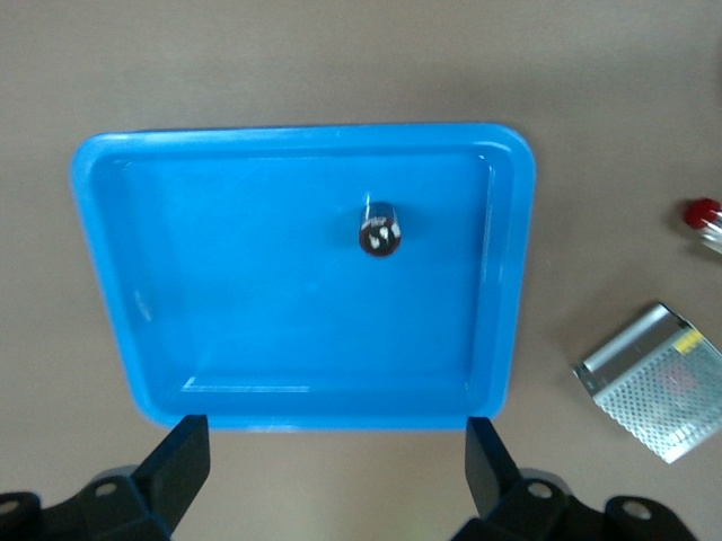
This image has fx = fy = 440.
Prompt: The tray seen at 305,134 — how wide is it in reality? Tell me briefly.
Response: Probably around 335 millimeters.

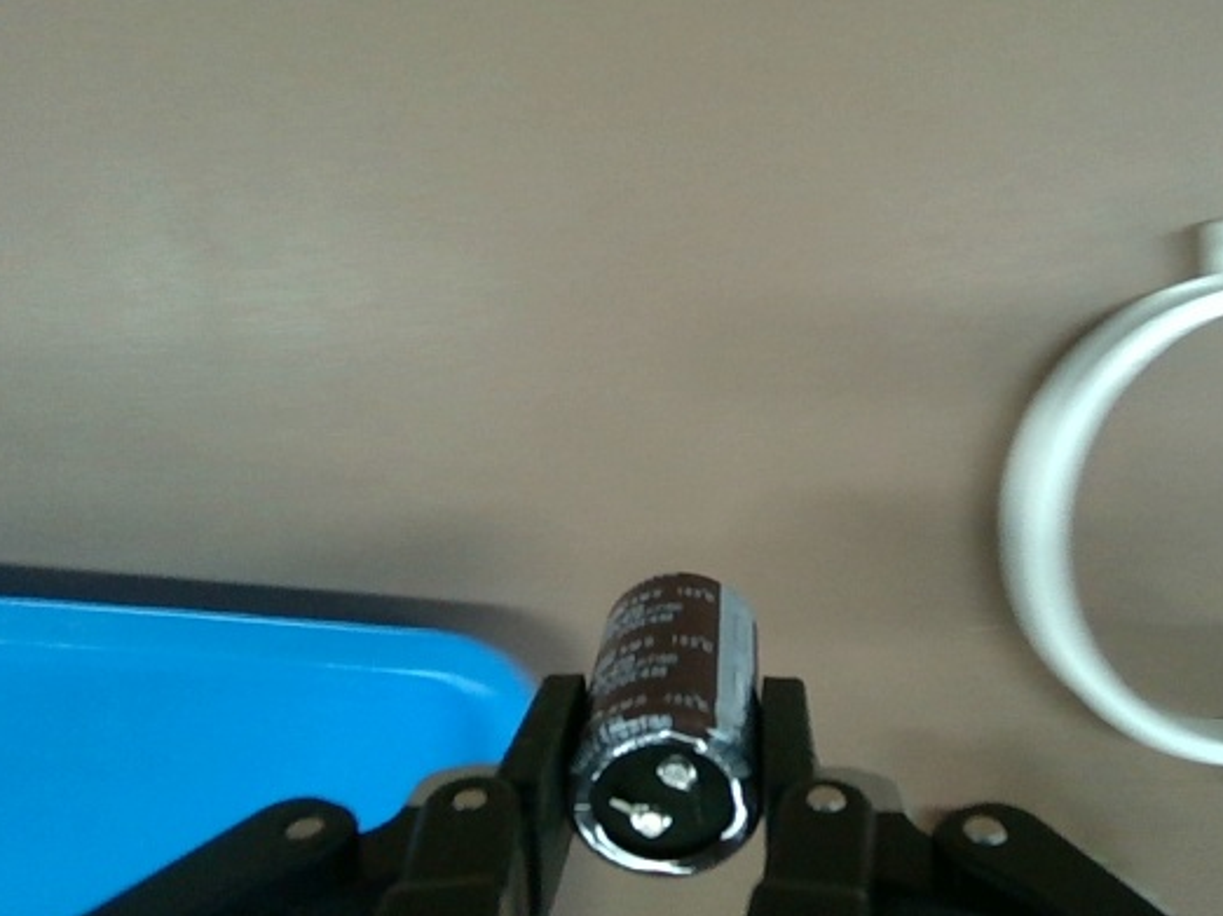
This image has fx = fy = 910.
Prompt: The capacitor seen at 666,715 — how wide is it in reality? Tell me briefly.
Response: Probably around 25 millimeters.

